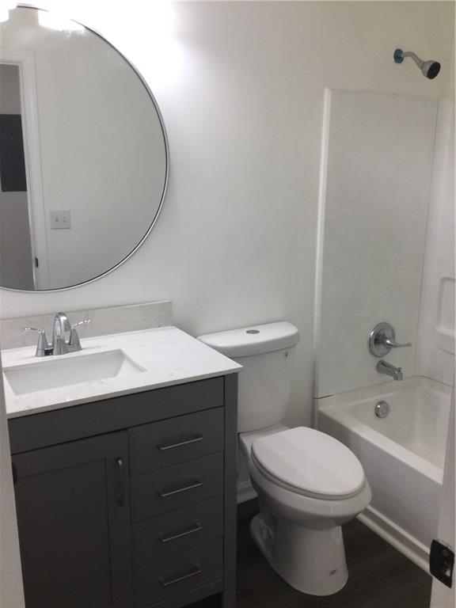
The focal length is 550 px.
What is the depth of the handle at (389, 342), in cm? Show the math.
Edge pixels: (373, 357), (410, 342)
Actual size ≈ 18.8 cm
Apparent size = √((410 − 373)² + (357 − 342)²) = 40 px
Depth = focal length × actual size ÷ apparent size = 550 × 18.8 ÷ 40 = 258.5 cm
